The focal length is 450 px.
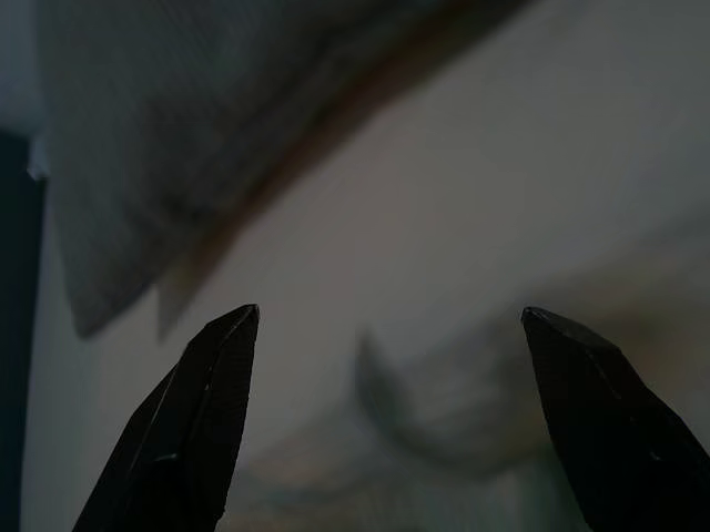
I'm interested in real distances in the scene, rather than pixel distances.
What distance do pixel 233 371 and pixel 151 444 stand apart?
0.02 m

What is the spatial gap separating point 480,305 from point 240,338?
0.242 ft

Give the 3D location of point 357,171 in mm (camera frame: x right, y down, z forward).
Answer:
(1, -36, 176)

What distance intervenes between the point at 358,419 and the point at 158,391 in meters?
0.11

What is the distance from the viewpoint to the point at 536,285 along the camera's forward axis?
4.93 inches

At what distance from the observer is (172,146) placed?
17.3cm

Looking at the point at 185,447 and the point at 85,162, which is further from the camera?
the point at 85,162

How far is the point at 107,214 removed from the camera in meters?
0.20

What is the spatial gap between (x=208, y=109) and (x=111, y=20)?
0.177 ft

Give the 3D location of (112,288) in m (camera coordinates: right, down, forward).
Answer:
(-0.132, 0.014, 0.244)

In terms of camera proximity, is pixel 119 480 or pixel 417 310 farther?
pixel 417 310

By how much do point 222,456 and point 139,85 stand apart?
0.14 metres

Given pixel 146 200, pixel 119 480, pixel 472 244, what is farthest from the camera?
pixel 146 200

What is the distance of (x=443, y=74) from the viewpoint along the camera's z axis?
157 millimetres

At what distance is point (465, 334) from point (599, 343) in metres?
0.06

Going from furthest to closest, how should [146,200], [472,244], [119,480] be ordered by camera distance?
1. [146,200]
2. [472,244]
3. [119,480]

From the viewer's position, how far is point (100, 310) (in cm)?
25.9

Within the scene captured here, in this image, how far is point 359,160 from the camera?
6.94 inches

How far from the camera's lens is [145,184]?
0.19 m

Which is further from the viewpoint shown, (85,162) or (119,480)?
(85,162)

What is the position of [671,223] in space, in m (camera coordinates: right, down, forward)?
(0.078, -0.010, 0.110)

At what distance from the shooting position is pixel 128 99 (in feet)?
0.54

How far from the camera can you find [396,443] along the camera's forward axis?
0.580 ft
